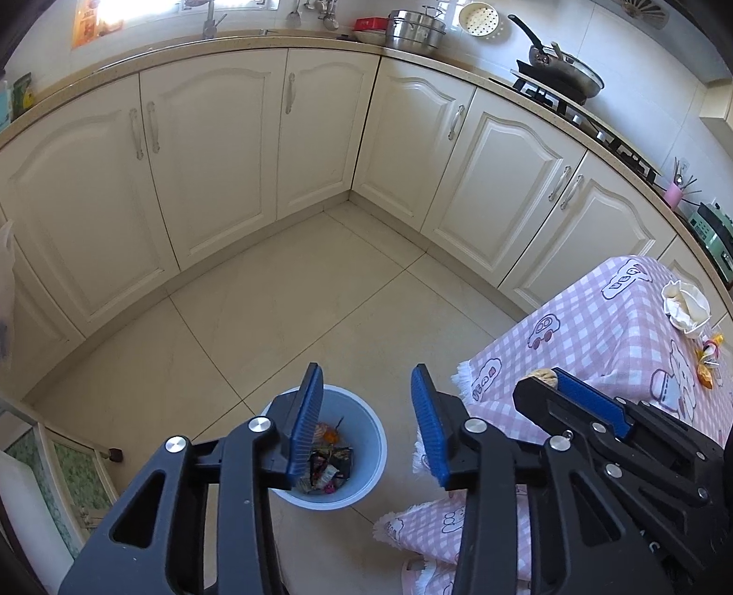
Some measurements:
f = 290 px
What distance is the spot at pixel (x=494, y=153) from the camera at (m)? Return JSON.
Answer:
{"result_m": 0.803}
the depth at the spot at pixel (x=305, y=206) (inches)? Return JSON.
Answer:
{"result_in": 45.2}
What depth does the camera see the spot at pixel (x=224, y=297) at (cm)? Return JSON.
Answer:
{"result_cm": 89.5}
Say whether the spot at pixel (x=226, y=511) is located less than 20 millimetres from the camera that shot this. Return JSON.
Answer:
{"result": false}
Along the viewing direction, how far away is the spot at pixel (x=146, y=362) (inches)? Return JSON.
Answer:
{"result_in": 26.9}
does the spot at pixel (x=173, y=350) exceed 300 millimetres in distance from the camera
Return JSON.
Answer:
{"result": true}
